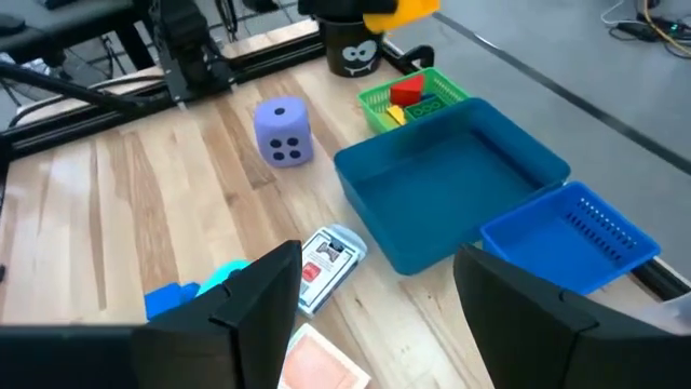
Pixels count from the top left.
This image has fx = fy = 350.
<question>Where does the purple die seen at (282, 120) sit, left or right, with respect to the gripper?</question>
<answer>left</answer>
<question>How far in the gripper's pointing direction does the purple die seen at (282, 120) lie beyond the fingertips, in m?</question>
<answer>0.417</answer>
